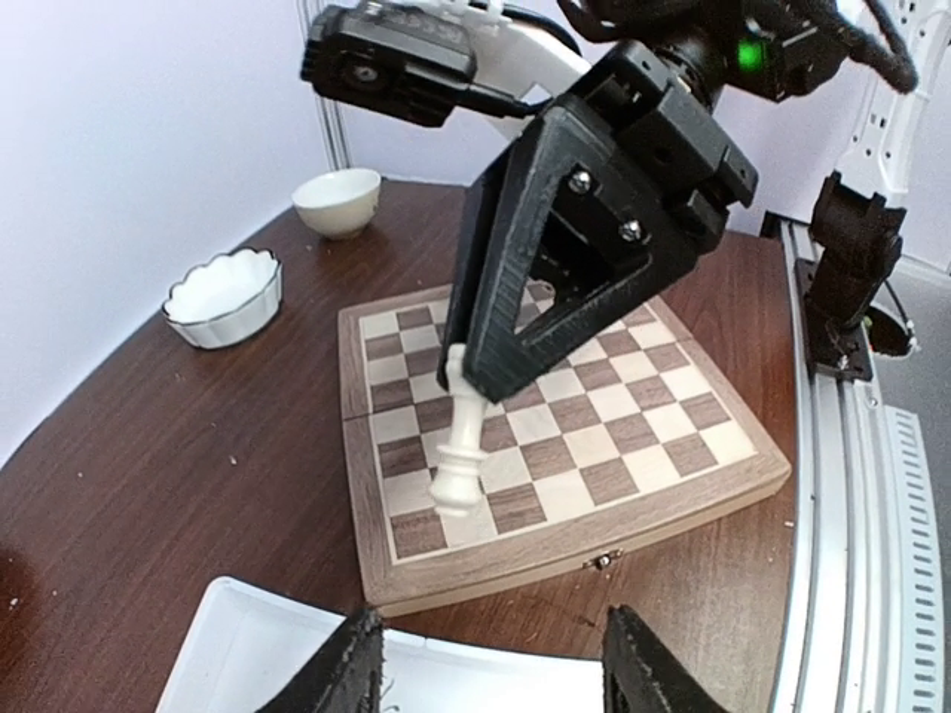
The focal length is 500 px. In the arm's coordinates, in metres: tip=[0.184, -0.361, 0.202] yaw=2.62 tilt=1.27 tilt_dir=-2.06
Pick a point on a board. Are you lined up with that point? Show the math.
Board: pixel (632, 446)
Spot straight below the gripper: below the image
Gap right in the image ≈ 0.079 m
Gap up in the image ≈ 0.174 m
Image right, in the arm's axes = (cos(yaw), sin(yaw)) = (cos(2.62), sin(2.62)) = (-0.867, 0.498)
Image up, in the arm's axes = (-sin(yaw), cos(yaw)) = (-0.498, -0.867)
Move = gap right × image right + gap up × image up = 0.079 × (-0.867, 0.498) + 0.174 × (-0.498, -0.867) = (-0.155, -0.112) m
Goal = tip + move = (0.184, -0.361) + (-0.155, -0.112) = (0.029, -0.473) m
Length of the move = √((-0.155)² + (-0.112)²) = 0.191 m
Lined up (within 0.02 m)? 0.191 ≥ 0.02, so no
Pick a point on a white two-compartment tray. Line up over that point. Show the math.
White two-compartment tray: pixel (253, 637)
Spot straight below the gripper: below the image
Gap right in the image ≈ -0.162 m
Gap up in the image ≈ 0.045 m
Image right, in the arm's axes = (cos(yaw), sin(yaw)) = (cos(2.62), sin(2.62)) = (-0.867, 0.498)
Image up, in the arm's axes = (-sin(yaw), cos(yaw)) = (-0.498, -0.867)
Move = gap right × image right + gap up × image up = -0.162 × (-0.867, 0.498) + 0.045 × (-0.498, -0.867) = (0.118, -0.120) m
Goal = tip + move = (0.184, -0.361) + (0.118, -0.120) = (0.302, -0.481) m
Length of the move = √(0.118² + (-0.120)²) = 0.168 m
Already lined up (within 0.02 m)? 0.168 ≥ 0.02, so no
